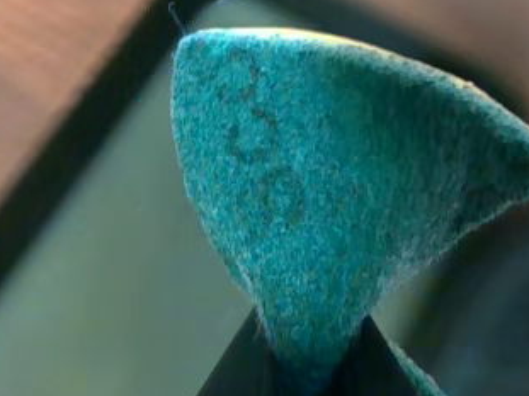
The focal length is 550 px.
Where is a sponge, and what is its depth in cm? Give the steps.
Location: (356, 155)
Endpoints: (193, 34), (413, 273)
Size in the image = √((413 − 193)² + (273 − 34)²) = 325 px
True size ≈ 4.7 cm
Depth = focal length × true size / size in the image = 550 × 4.7 / 325 = 8.0 cm
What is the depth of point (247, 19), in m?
0.300
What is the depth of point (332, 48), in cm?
7.6
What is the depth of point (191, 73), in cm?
8.1
